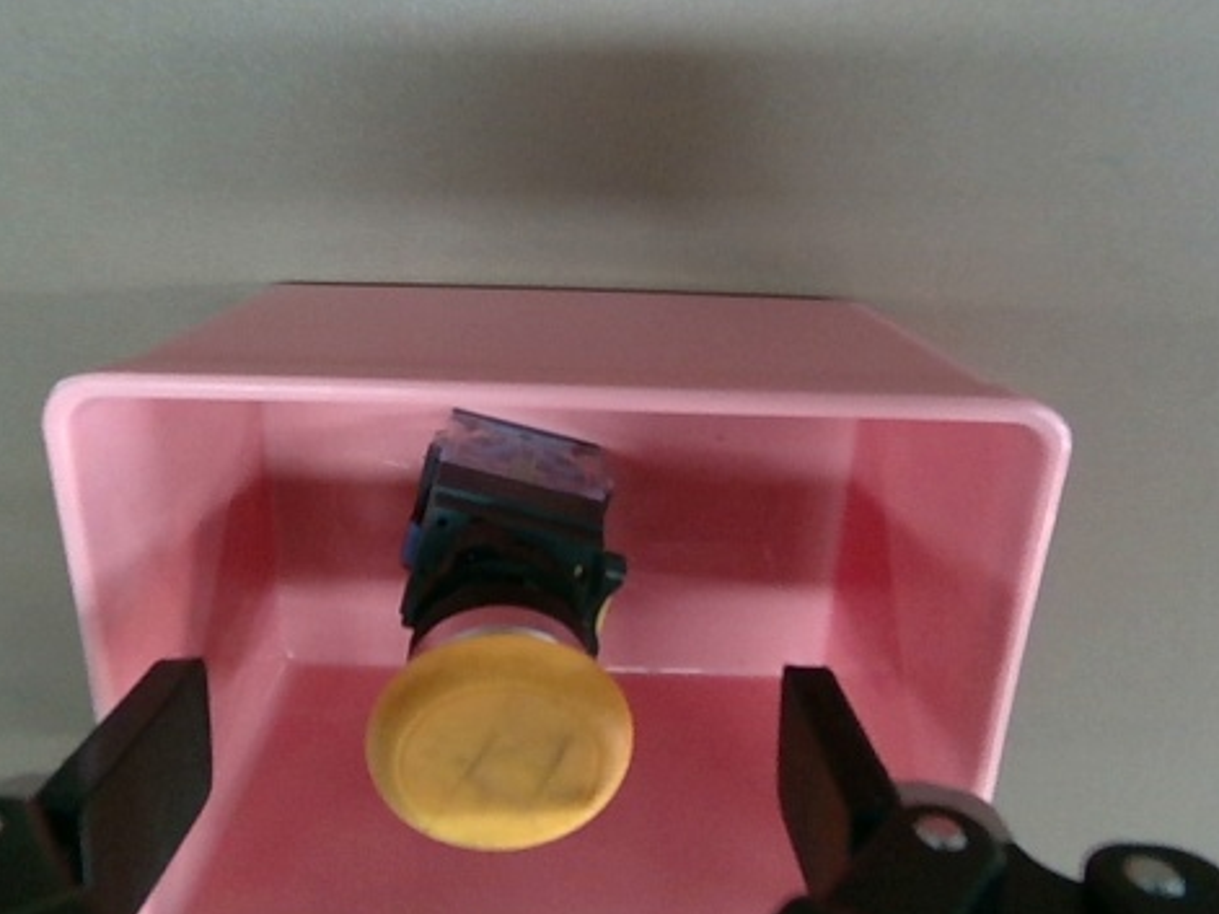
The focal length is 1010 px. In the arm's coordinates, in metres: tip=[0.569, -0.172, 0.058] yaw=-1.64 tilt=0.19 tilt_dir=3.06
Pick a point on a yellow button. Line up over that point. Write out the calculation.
Yellow button: at (503, 731)
Spot straight below the gripper: (504, 692)
Offset right in the image ≈ 0.001 m
Offset up in the image ≈ 0.010 m, ignoring height (the point only appears below the landing spot because of the viewpoint)
Image right, in the arm's axes = (cos(yaw), sin(yaw)) = (cos(-1.64), sin(-1.64)) = (-0.069, -0.998)
Image up, in the arm's axes = (-sin(yaw), cos(yaw)) = (0.998, -0.069)
Move = offset right · image right + offset up · image up = 0.001 · (-0.069, -0.998) + 0.010 · (0.998, -0.069) = (0.010, -0.002) m
Target = tip + move = (0.569, -0.172) + (0.010, -0.002) = (0.579, -0.174) m
Length of the move = √(0.010² + (-0.002)²) = 0.010 m
Lined up already (within 0.02 m)? 0.010 < 0.02, so yes
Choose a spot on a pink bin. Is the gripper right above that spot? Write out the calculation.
Pink bin: at (837, 503)
Spot straight below the gripper: (504, 692)
Offset right in the image ≈ 0.070 m
Offset up in the image ≈ 0.002 m
Image right, in the arm's axes = (cos(yaw), sin(yaw)) = (cos(-1.64), sin(-1.64)) = (-0.069, -0.998)
Image up, in the arm's axes = (-sin(yaw), cos(yaw)) = (0.998, -0.069)
Move = offset right · image right + offset up · image up = 0.070 · (-0.069, -0.998) + 0.002 · (0.998, -0.069) = (-0.003, -0.070) m
Target = tip + move = (0.569, -0.172) + (-0.003, -0.070) = (0.566, -0.242) m
Length of the move = √((-0.003)² + (-0.070)²) = 0.070 m
Lined up (within 0.02 m)? 0.070 ≥ 0.02, so no
